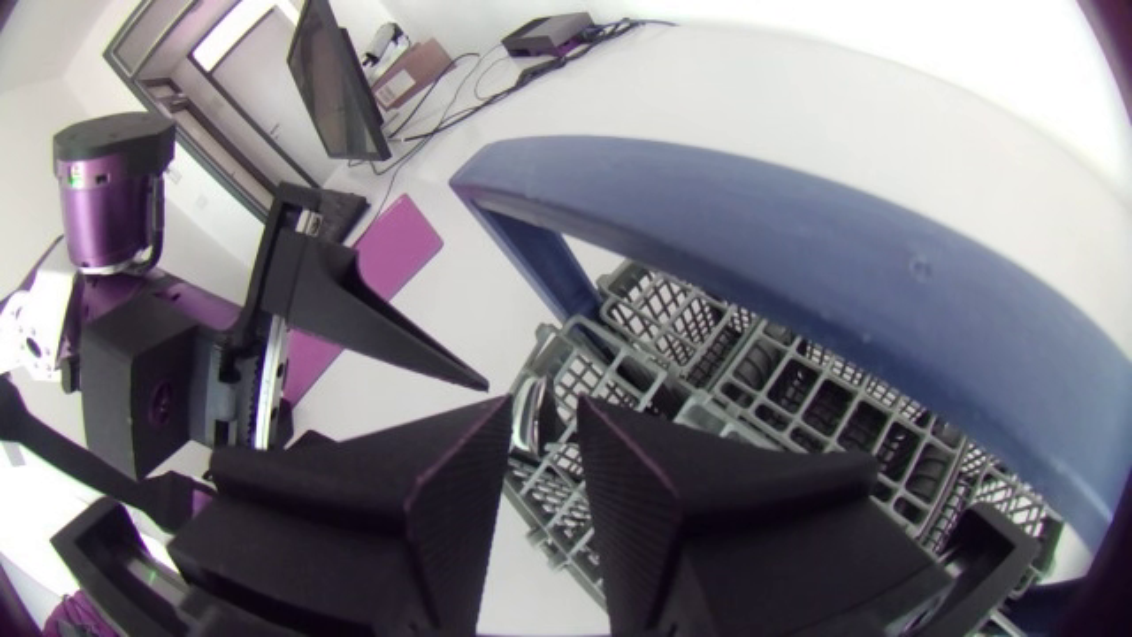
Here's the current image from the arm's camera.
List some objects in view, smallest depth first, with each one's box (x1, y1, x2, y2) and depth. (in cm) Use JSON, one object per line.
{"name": "purple mat", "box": [283, 195, 442, 405], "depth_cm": 55.9}
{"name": "black computer monitor", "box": [288, 0, 391, 161], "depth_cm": 63.3}

